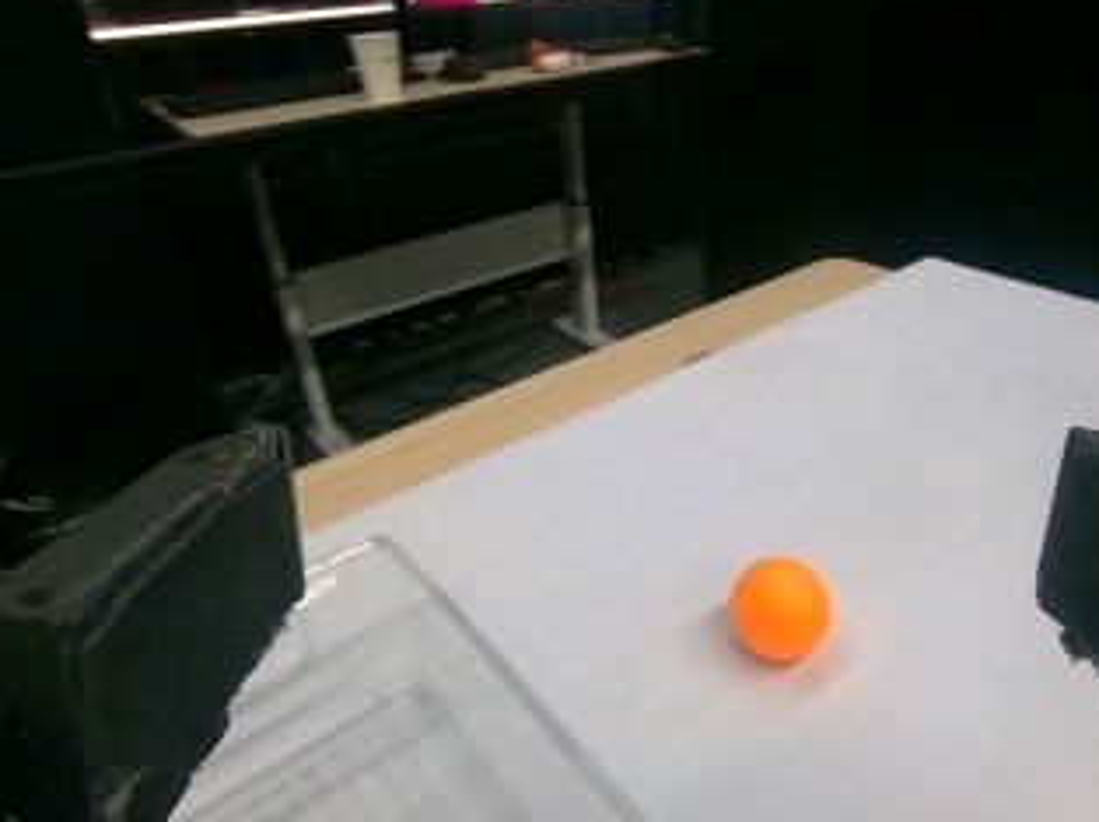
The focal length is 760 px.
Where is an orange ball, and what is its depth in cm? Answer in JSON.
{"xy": [778, 592], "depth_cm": 29.6}
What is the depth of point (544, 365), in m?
1.975
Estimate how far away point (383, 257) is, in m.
1.712
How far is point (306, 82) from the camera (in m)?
1.340
